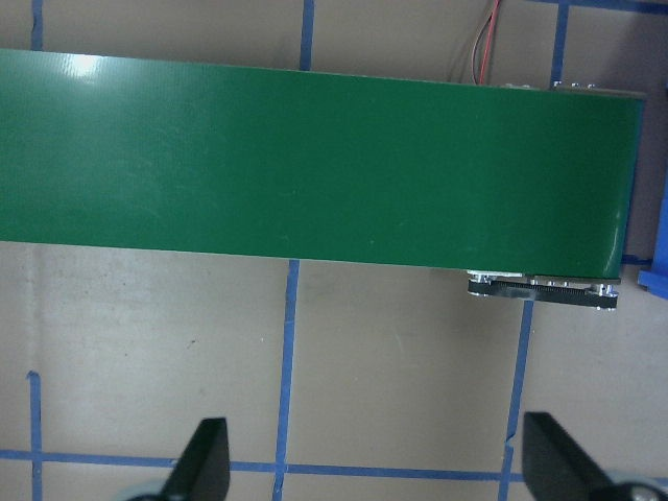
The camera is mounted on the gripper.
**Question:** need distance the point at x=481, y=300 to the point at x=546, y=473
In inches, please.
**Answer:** Roughly 14.6 inches in a straight line.

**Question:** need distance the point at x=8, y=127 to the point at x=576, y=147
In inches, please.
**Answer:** Roughly 18.0 inches in a straight line.

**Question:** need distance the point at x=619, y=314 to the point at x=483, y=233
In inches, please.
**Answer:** Roughly 8.1 inches in a straight line.

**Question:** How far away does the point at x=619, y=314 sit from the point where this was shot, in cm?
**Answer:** It's about 49.4 centimeters away.

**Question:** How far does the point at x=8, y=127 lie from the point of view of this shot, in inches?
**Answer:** It's 15.0 inches away.

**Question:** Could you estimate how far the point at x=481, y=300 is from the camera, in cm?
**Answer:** 48.6 centimeters.

